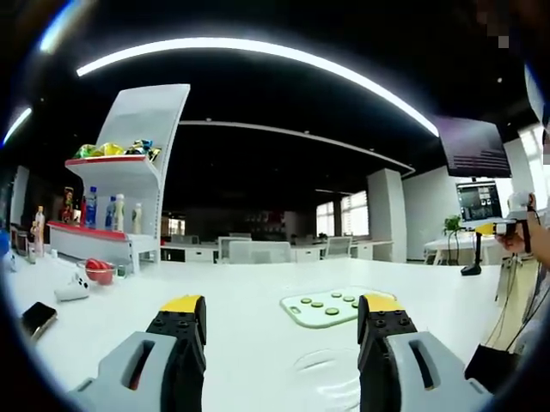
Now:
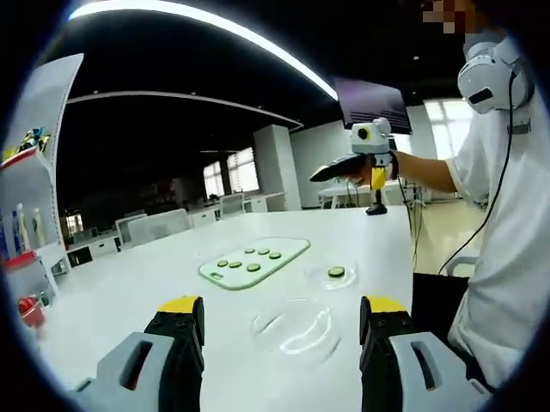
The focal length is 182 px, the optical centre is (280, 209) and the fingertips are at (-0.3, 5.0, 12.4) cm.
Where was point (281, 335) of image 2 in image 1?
[321, 378]
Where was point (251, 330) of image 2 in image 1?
[295, 365]
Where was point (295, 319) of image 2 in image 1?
[344, 369]
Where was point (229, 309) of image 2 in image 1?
[290, 342]
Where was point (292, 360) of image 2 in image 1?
[319, 404]
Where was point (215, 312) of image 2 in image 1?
[276, 339]
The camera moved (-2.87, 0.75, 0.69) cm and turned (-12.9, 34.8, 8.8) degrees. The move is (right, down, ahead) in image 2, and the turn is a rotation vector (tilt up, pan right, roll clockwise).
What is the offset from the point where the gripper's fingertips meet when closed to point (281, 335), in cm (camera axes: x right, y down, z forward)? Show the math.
In image 1: (321, 378)
Lens distortion: too large to triangulate
Depth ~ 18.6 cm
Right of the camera ~ 0.1 cm
Down from the camera ~ 15.6 cm
From the fingertips = (right, down, depth) - fingertips = (0.1, 15.6, 18.6) - (-0.3, 5.0, 12.4) = (0.4, 10.6, 6.2) cm
If I closed now, would that point be between the fingertips? no
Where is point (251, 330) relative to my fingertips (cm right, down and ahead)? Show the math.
In image 1: (295, 365)
Lens distortion: too large to triangulate
Depth ~ 20.1 cm
Right of the camera ~ -3.9 cm
Down from the camera ~ 16.1 cm
From the fingertips = (right, down, depth) - fingertips = (-3.9, 16.1, 20.1) - (-0.3, 5.0, 12.4) = (-3.6, 11.1, 7.7) cm
If I closed now, would that point be between the fingertips? no
